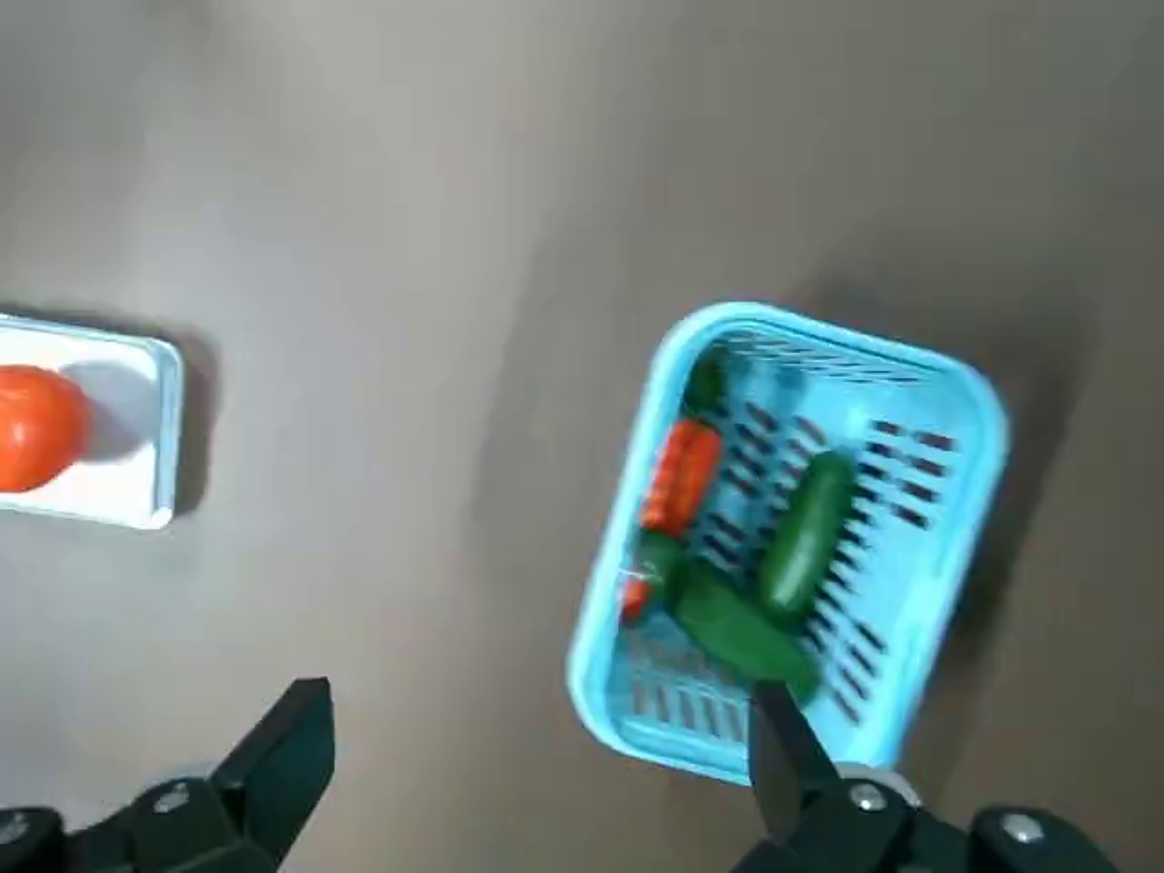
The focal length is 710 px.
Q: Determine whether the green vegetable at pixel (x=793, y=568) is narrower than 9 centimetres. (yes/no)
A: Yes.
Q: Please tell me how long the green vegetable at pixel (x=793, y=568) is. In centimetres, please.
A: 13.1 centimetres.
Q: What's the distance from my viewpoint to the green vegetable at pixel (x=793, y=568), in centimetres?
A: 51.5 centimetres.
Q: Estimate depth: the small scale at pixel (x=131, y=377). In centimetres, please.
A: 51.7 centimetres.
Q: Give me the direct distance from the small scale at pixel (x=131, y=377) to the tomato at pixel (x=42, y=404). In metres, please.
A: 0.067 metres.
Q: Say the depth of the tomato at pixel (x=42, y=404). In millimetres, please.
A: 458 millimetres.
